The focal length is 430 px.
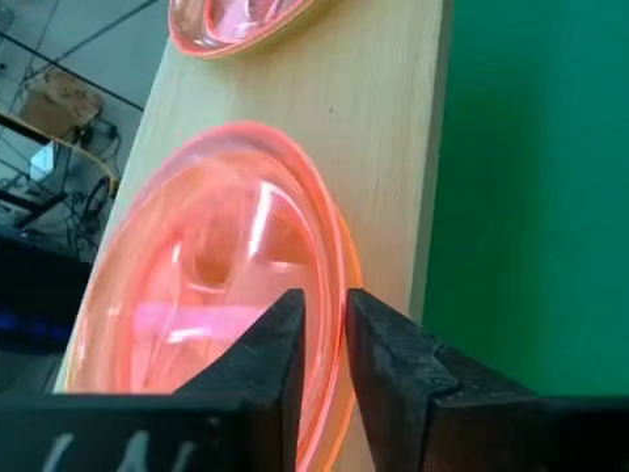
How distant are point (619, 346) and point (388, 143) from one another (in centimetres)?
16.8

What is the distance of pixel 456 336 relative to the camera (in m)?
0.262

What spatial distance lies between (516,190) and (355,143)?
160 millimetres

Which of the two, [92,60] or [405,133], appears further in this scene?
[92,60]

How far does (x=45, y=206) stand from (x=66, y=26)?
2048 mm

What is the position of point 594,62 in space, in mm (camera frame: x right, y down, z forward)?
(175, -109, 274)

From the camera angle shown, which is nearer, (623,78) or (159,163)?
(159,163)

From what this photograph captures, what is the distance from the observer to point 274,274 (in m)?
0.156

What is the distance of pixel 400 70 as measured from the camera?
158 millimetres

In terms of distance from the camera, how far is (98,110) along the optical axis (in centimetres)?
264.1

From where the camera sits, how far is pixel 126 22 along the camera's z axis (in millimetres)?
2781

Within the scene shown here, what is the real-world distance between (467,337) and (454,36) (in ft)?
0.770

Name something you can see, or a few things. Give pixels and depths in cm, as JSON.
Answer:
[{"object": "pink plate", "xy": [216, 283], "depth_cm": 17.3}]

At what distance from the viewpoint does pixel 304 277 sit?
0.147m

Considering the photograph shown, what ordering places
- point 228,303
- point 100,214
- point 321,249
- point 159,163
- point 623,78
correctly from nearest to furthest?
point 321,249 < point 228,303 < point 159,163 < point 623,78 < point 100,214

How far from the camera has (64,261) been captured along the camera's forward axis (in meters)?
1.960

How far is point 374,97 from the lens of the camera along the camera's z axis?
16.1 cm

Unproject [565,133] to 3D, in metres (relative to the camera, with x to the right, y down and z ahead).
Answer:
(0.154, -0.063, 0.269)
